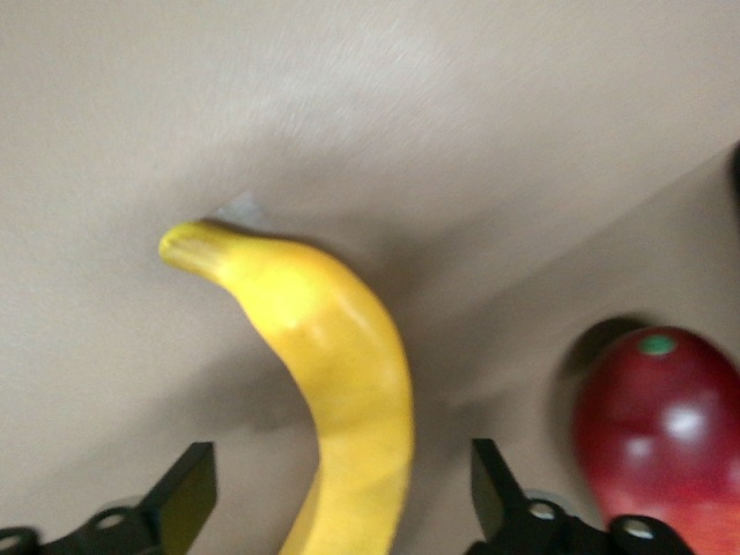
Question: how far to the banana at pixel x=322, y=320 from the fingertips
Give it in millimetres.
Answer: approx 56 millimetres

